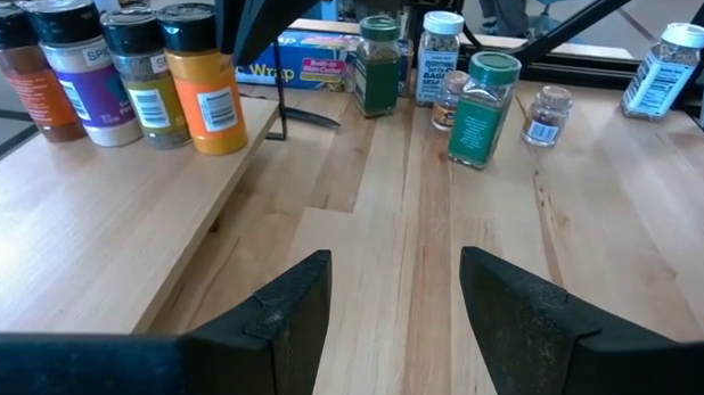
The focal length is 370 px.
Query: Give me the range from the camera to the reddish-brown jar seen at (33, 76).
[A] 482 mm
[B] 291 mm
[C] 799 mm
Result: B
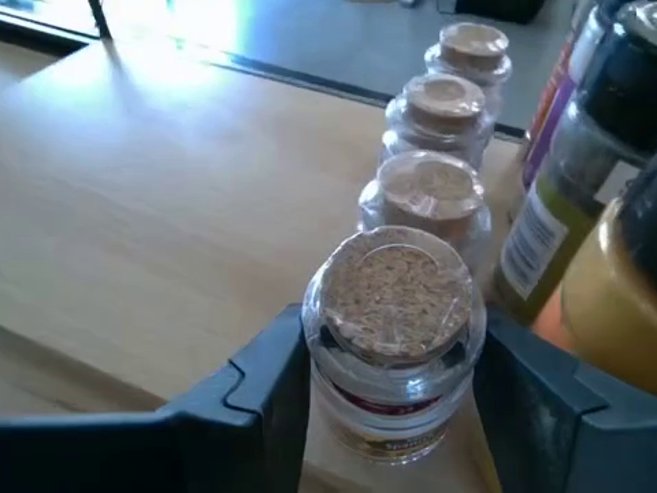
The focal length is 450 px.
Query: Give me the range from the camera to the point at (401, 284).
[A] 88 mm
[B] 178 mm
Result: A
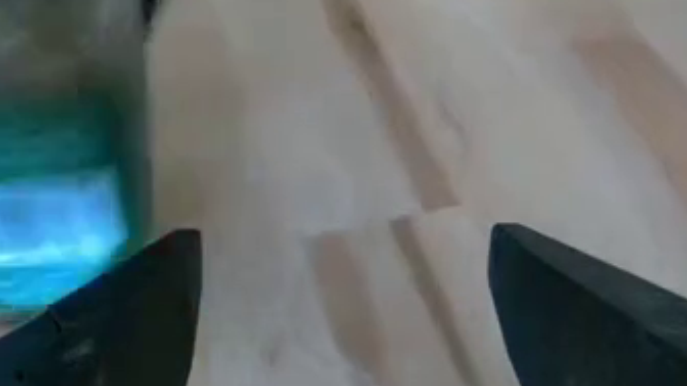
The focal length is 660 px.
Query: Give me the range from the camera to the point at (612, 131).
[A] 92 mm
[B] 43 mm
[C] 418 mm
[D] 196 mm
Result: D
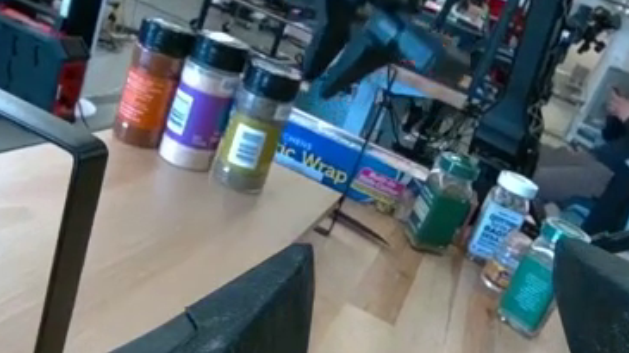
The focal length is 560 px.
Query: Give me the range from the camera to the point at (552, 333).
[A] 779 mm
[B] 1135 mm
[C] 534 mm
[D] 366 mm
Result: C
